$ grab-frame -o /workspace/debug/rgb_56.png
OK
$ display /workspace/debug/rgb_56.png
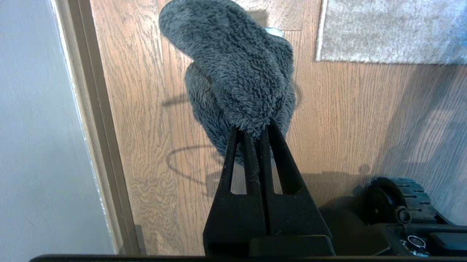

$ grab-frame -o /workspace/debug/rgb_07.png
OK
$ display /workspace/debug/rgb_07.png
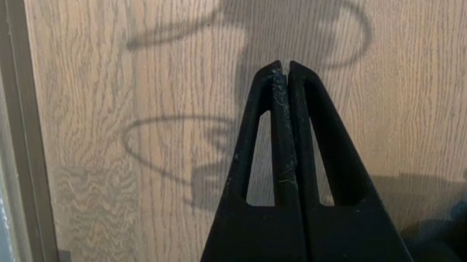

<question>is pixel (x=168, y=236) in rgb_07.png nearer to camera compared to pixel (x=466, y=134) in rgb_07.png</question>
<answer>No.</answer>
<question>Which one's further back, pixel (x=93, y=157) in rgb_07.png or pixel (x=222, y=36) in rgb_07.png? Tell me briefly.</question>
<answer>Farther: pixel (x=93, y=157) in rgb_07.png</answer>
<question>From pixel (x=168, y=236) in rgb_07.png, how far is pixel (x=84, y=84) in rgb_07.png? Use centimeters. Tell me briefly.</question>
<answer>About 24.1 centimetres, straight-line.</answer>
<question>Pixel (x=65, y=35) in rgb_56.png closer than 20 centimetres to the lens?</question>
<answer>No.</answer>
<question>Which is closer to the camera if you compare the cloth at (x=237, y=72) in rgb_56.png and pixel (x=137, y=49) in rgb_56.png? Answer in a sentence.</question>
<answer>The cloth at (x=237, y=72) in rgb_56.png is nearer.</answer>
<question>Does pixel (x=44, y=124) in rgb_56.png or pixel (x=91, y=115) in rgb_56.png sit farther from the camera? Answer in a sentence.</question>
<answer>I think pixel (x=91, y=115) in rgb_56.png.</answer>
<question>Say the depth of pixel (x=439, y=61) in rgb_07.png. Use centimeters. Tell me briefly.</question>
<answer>About 47.1 centimetres from the camera.</answer>
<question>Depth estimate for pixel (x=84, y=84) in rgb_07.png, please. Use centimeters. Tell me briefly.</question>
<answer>Roughly 50.3 centimetres from the viewpoint.</answer>
